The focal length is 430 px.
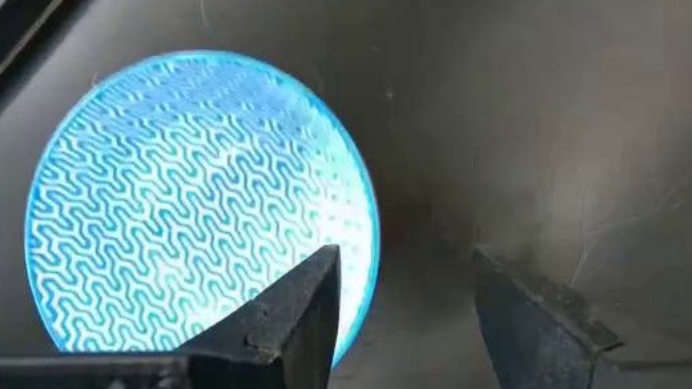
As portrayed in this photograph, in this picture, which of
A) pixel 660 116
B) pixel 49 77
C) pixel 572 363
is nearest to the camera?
pixel 572 363

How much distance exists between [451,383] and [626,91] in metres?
0.143

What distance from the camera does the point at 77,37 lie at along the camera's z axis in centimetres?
20.8

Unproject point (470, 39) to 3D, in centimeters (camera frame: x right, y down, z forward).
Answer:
(5.3, -6.6, 18.0)

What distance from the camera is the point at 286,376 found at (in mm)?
62

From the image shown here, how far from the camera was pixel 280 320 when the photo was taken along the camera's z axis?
0.068 metres

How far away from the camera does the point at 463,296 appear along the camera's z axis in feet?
0.600

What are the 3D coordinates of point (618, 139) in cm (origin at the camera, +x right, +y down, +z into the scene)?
(11.3, -2.3, 17.1)

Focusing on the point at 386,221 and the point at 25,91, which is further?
the point at 25,91

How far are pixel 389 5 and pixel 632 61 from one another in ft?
0.342

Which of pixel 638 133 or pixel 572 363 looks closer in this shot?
pixel 572 363

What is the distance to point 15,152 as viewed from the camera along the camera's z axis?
0.215m

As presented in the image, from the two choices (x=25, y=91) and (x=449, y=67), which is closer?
(x=449, y=67)

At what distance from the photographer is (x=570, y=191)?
0.573ft

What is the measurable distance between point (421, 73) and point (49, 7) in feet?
0.574

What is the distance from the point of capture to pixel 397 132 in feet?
0.609

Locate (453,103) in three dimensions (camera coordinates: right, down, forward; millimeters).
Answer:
(46, -39, 182)

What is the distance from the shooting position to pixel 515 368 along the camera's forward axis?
0.081 metres

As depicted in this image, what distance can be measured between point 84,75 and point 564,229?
0.752 ft

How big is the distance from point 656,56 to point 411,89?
0.101 m

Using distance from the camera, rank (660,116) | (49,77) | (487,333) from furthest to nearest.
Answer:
1. (49,77)
2. (660,116)
3. (487,333)

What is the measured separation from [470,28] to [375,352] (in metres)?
0.146

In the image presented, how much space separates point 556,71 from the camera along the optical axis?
17.5 centimetres
